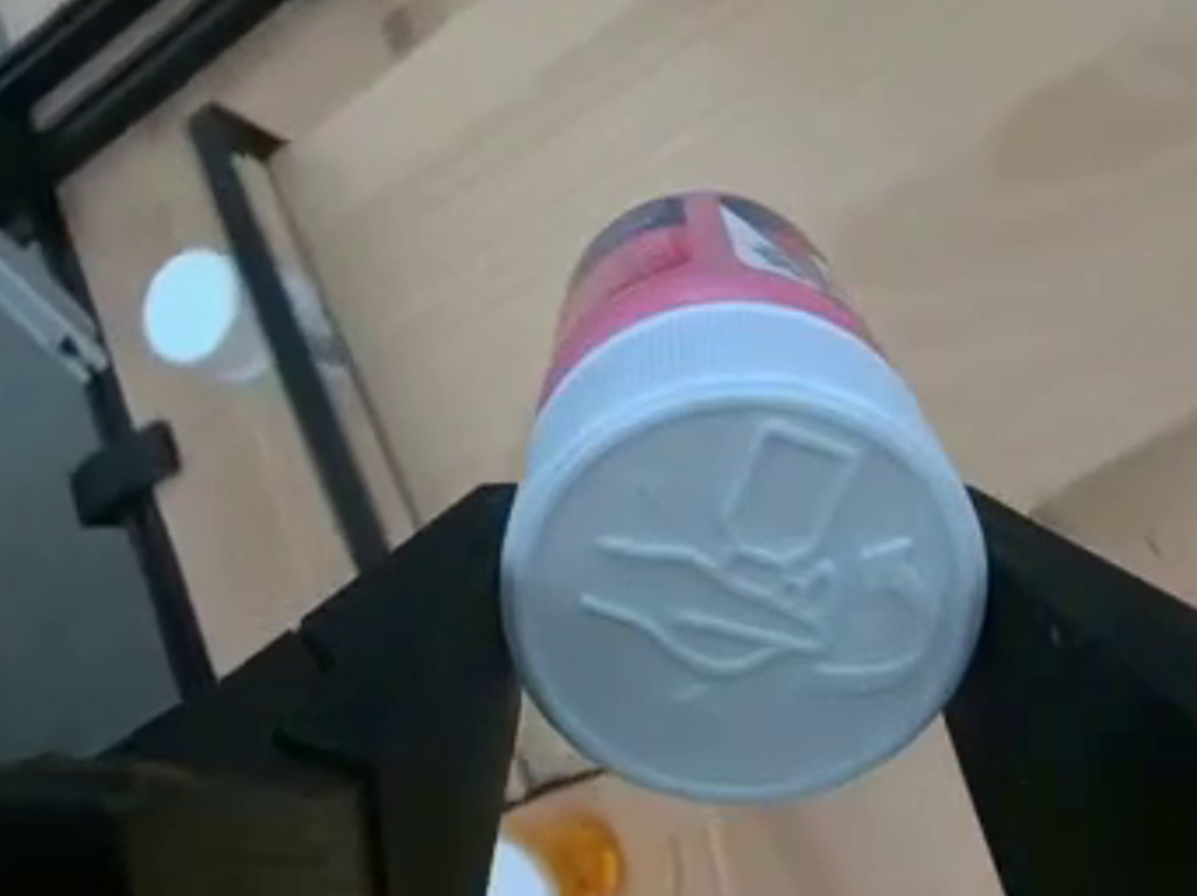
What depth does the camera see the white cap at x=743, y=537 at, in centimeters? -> 8.7 cm.
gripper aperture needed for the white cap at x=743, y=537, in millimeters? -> 37 mm.
